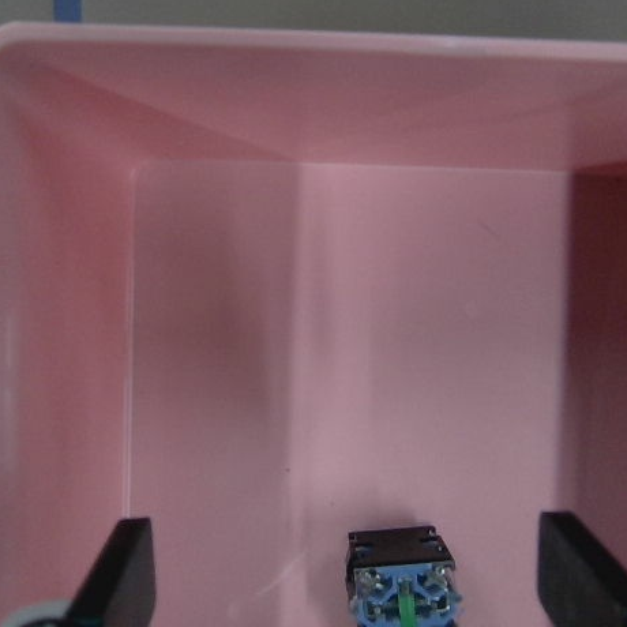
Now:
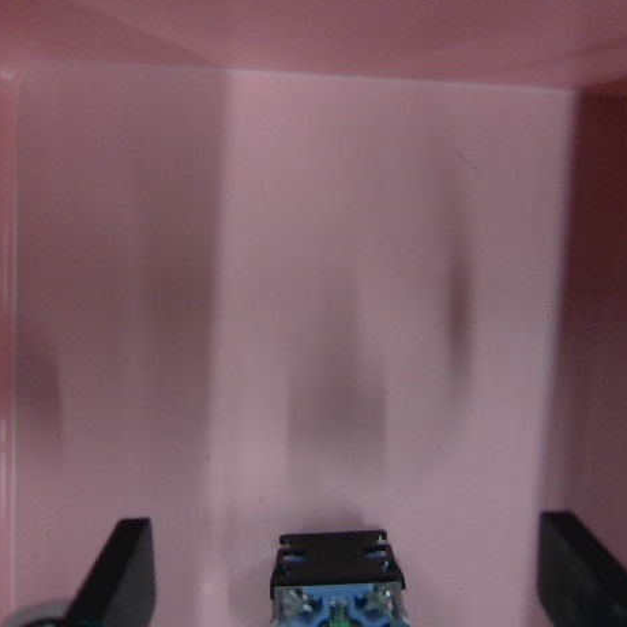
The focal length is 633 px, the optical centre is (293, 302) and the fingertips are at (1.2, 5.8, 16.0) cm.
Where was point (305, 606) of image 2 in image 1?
[377, 584]
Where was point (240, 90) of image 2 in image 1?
[309, 178]
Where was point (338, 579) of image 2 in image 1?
[404, 561]
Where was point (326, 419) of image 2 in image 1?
[381, 437]
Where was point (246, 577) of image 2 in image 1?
[321, 567]
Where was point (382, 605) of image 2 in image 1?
[439, 581]
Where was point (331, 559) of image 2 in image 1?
[395, 547]
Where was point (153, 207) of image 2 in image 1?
[241, 269]
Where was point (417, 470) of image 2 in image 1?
[458, 476]
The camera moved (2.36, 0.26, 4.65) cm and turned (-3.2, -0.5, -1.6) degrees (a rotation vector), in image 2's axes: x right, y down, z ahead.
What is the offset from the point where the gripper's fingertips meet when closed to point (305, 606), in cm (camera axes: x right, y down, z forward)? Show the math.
Match in image 1: (377, 584)
Lens distortion: small
Without the rotation = (377, 584) rotated by (3.2, 0.5, 1.6) degrees = (373, 545)
Disparity in x = 373 - 305 = 68 px
Pixels from centre = 373 - 293 = 80 px
Depth = (focal length * move right - pixels from centre * move ahead) / disparity = (633 * 2.36 - 80 * 4.65) / 68 = (1493.88 - 372) / 68 = 1121.88 / 68 = 16.5 cm
Right of the camera = (x - centre x) * depth / focal length = (305 - 293) * 16.5 / 633 = 0.3 cm
Down from the camera = (y - centre y) * depth / focal length = (606 - 302) * 16.5 / 633 = 7.9 cm
From the fingertips = (right, down, depth) - fingertips = (0.3, 7.9, 16.5) - (1.2, 5.8, 16.0) = (-0.9, 2.1, 0.5) cm
Is that point where the fingertips would close? no
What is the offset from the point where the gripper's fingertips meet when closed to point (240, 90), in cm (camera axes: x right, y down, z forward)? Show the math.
Match in image 1: (309, 178)
Lens distortion: small
Without the rotation = (309, 178) rotated by (3.2, 0.5, 1.6) degrees = (319, 141)
Disparity in x = 319 - 240 = 79 px
Pixels from centre = 319 - 293 = 26 px
Depth = (focal length * move right - pixels from centre * move ahead) / disparity = (633 * 2.36 - 26 * 4.65) / 79 = (1493.88 - 120.9) / 79 = 1372.98 / 79 = 17.4 cm
Right of the camera = (x - centre x) * depth / focal length = (240 - 293) * 17.4 / 633 = -1.5 cm
Down from the camera = (y - centre y) * depth / focal length = (90 - 302) * 17.4 / 633 = -5.8 cm
From the fingertips = (right, down, depth) - fingertips = (-1.5, -5.8, 17.4) - (1.2, 5.8, 16.0) = (-2.7, -11.6, 1.4) cm
Is that point where the fingertips would close? no
